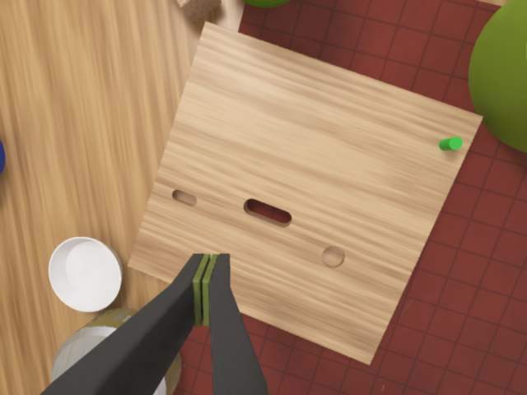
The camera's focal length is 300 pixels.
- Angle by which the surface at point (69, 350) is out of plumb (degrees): 89
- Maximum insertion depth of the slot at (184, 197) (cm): 0.8
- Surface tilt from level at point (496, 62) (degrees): 90
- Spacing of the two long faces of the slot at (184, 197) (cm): 0.8
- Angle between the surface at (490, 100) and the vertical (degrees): 0
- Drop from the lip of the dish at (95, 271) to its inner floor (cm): 1.0
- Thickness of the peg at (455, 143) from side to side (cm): 0.7
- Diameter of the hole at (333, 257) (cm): 1.5
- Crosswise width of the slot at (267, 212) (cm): 1.1
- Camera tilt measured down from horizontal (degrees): 82
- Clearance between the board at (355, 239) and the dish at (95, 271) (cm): 0.8
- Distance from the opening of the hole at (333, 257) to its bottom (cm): 0.5
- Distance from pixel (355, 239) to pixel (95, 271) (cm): 19.6
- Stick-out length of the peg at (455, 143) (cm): 1.2
